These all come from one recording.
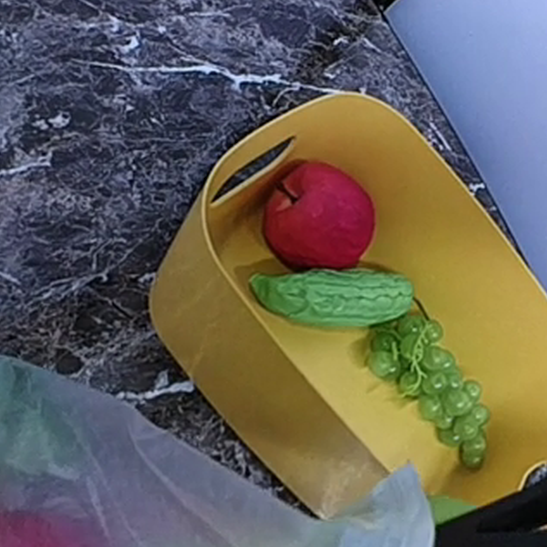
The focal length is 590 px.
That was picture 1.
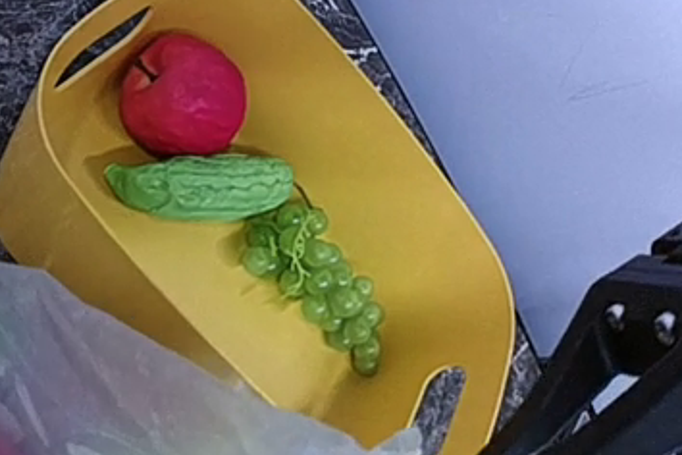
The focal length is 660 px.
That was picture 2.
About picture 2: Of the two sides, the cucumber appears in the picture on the left.
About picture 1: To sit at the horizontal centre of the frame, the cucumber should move left.
